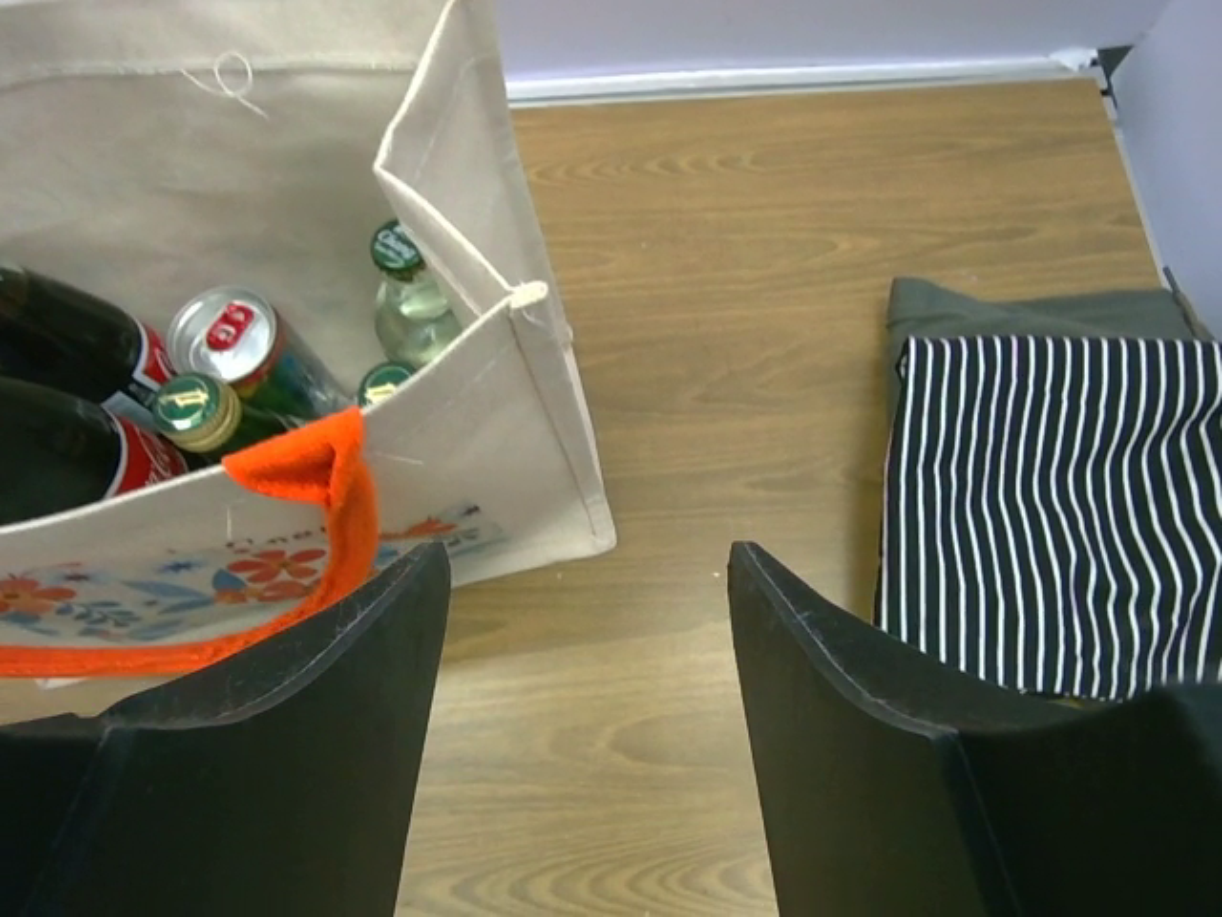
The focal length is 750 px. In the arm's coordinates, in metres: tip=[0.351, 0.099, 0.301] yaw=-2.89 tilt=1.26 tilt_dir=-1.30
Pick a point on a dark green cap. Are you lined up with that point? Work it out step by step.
Dark green cap: at (396, 256)
Going straight down, the gripper lands at: (634, 692)
Gap right in the picture ~ -0.091 m
Gap up in the picture ~ 0.160 m
Picture right, in the arm's axes = (cos(yaw), sin(yaw)) = (cos(-2.89), sin(-2.89)) = (-0.969, -0.249)
Picture up, in the arm's axes = (-sin(yaw), cos(yaw)) = (0.249, -0.969)
Move = gap right * picture right + gap up * picture up = -0.091 * (-0.969, -0.249) + 0.160 * (0.249, -0.969) = (0.128, -0.132) m
New position = tip + move = (0.351, 0.099) + (0.128, -0.132) = (0.479, -0.033) m
Distance to move = sqrt(0.128**2 + (-0.132)**2) = 0.184 m
Lined up (within 0.02 m)? 0.184 >= 0.02, so no
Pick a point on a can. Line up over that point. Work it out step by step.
Can: at (226, 335)
Going straight down, the gripper lands at: (634, 692)
Gap right in the picture ~ -0.181 m
Gap up in the picture ~ 0.147 m
Picture right, in the arm's axes = (cos(yaw), sin(yaw)) = (cos(-2.89), sin(-2.89)) = (-0.969, -0.249)
Picture up, in the arm's axes = (-sin(yaw), cos(yaw)) = (0.249, -0.969)
Move = gap right * picture right + gap up * picture up = -0.181 * (-0.969, -0.249) + 0.147 * (0.249, -0.969) = (0.212, -0.097) m
New position = tip + move = (0.351, 0.099) + (0.212, -0.097) = (0.563, 0.002) m
Distance to move = sqrt(0.212**2 + (-0.097)**2) = 0.233 m
Lined up already (within 0.02 m)? 0.233 >= 0.02, so no
